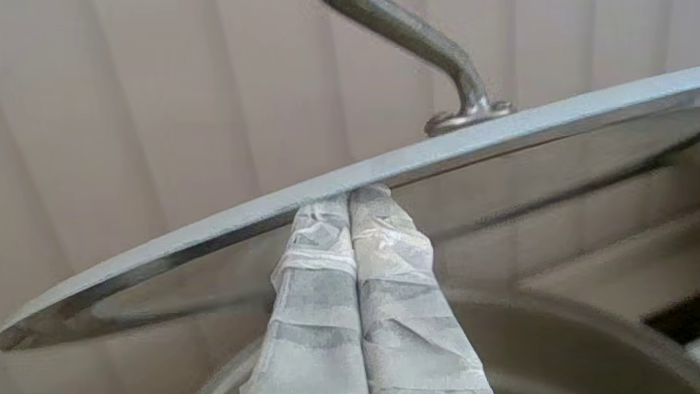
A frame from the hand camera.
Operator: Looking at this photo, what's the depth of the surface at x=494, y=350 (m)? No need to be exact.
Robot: It's roughly 0.44 m from the lens.
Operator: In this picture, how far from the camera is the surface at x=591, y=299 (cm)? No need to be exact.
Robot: Approximately 58 cm.
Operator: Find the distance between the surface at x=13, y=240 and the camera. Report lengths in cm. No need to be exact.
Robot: Depth: 41 cm.
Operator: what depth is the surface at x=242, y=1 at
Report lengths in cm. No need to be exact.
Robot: Depth: 42 cm.
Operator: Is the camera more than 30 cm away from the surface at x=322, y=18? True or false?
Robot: true
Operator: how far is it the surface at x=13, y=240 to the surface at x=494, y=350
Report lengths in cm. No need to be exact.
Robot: Straight line: 36 cm.
